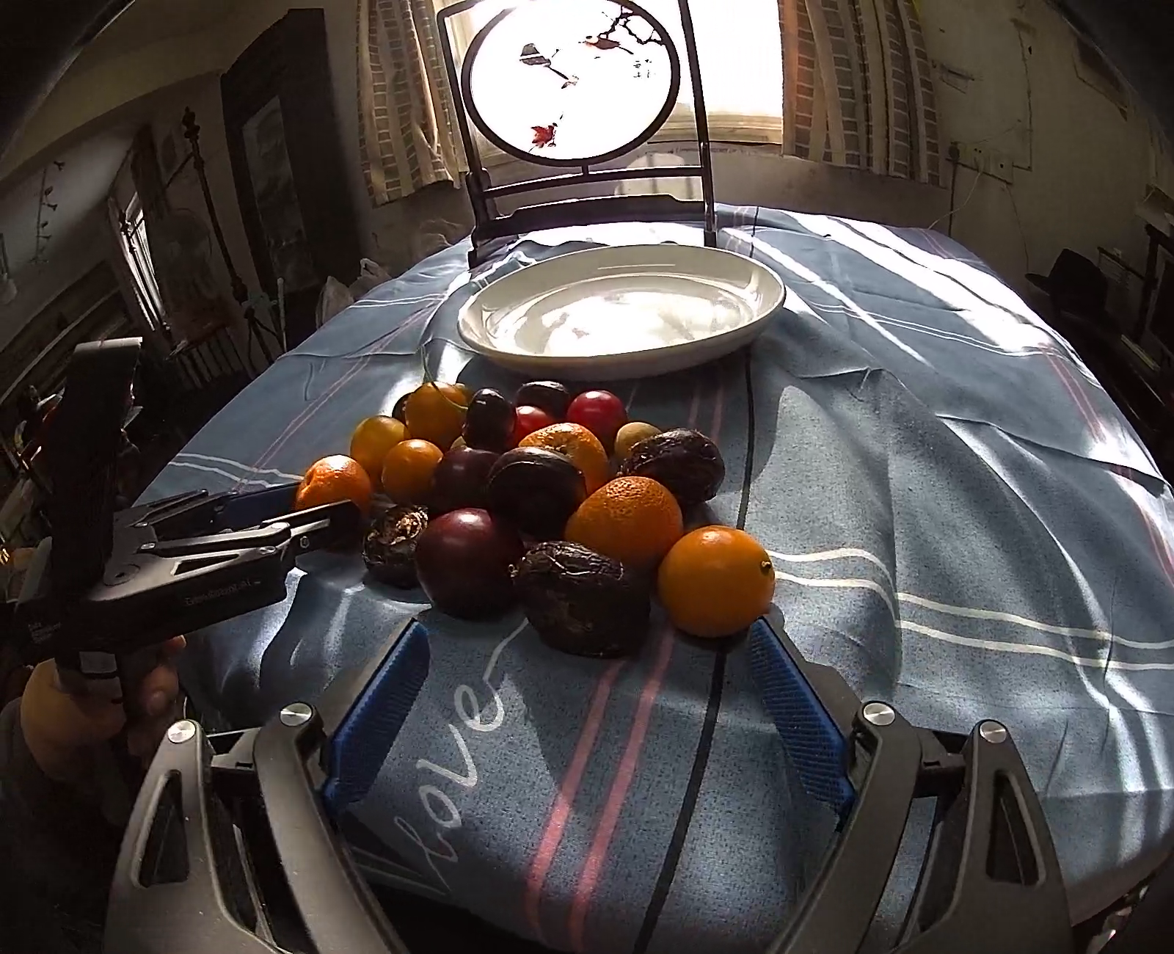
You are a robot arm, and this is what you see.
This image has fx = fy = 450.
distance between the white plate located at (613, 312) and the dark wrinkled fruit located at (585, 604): 29 centimetres
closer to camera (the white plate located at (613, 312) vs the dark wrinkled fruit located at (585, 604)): The dark wrinkled fruit
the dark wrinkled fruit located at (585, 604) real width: 5 centimetres
